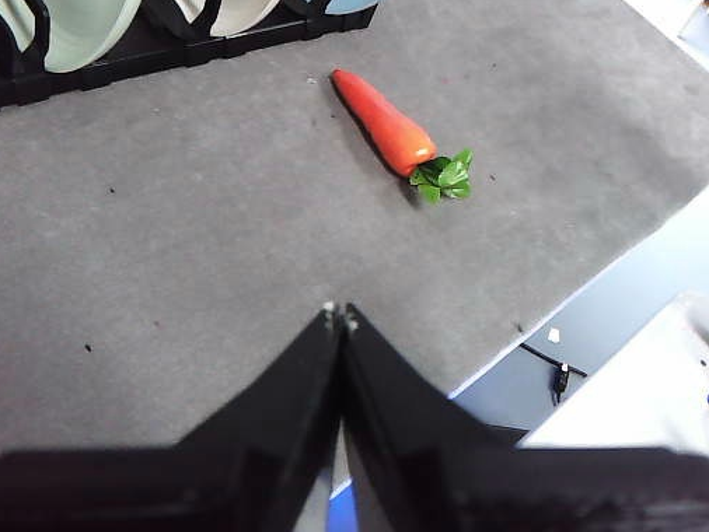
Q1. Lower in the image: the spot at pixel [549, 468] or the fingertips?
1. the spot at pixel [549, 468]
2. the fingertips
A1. 1

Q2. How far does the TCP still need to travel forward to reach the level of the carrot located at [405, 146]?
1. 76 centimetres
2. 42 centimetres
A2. 2

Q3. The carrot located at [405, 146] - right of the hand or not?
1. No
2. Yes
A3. 2

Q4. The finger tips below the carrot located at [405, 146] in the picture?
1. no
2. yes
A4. 2

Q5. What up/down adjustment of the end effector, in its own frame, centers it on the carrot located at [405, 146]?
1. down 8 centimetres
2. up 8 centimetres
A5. 1

